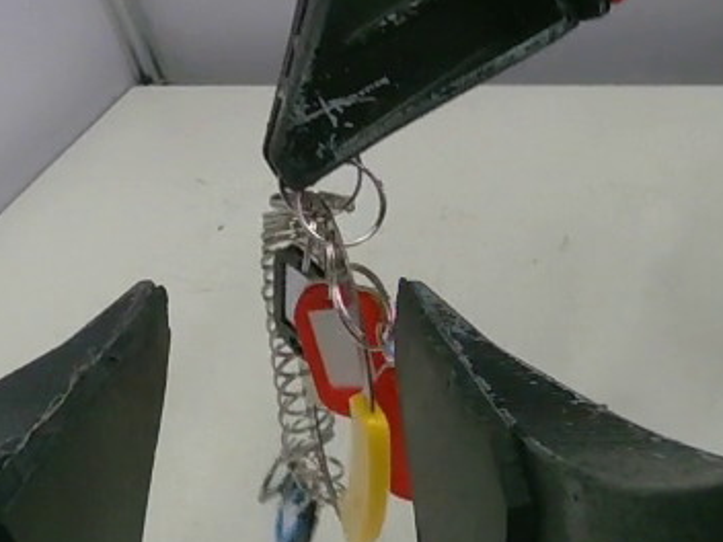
The red-tagged key near (335, 358) sits 58 mm from the gripper's fingertips.
